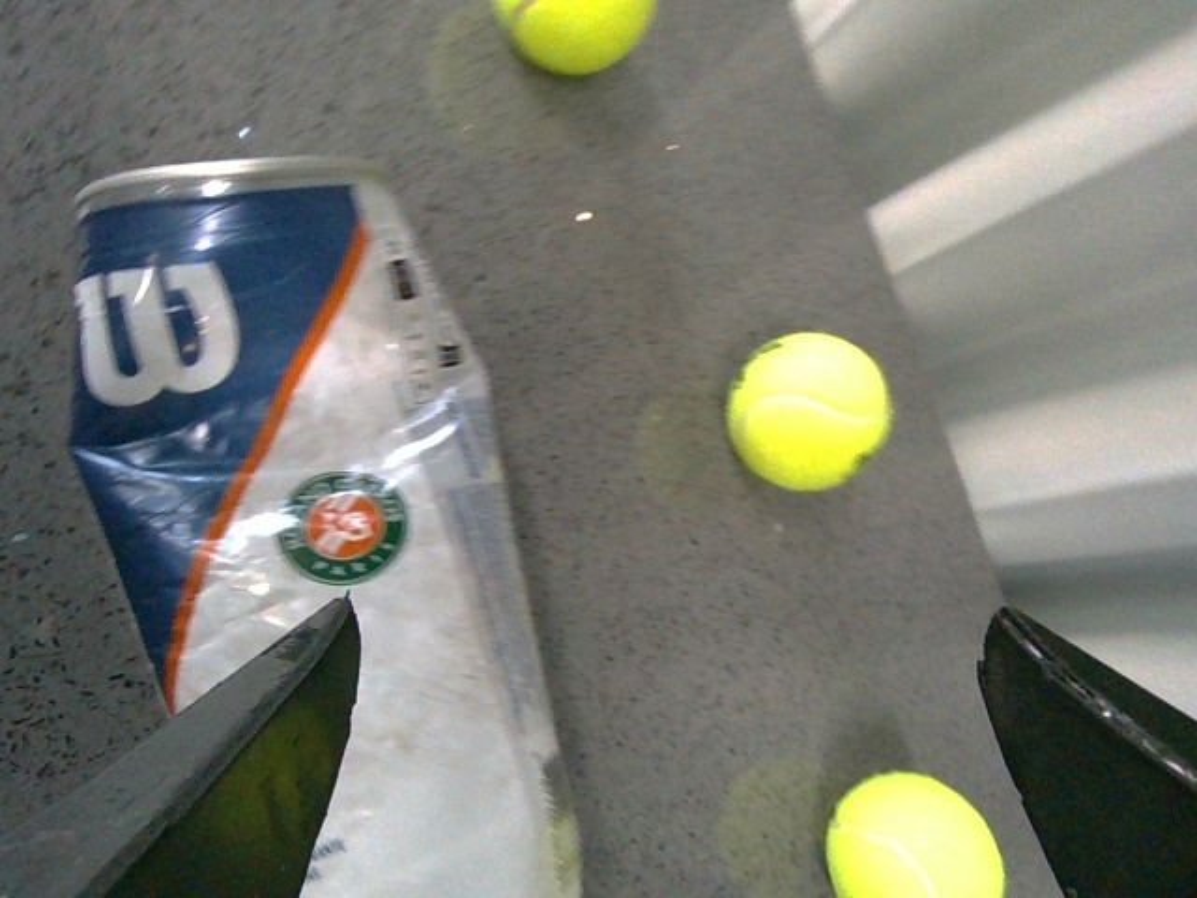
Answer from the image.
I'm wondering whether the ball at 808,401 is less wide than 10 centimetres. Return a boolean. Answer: true
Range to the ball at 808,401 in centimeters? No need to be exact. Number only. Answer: 30
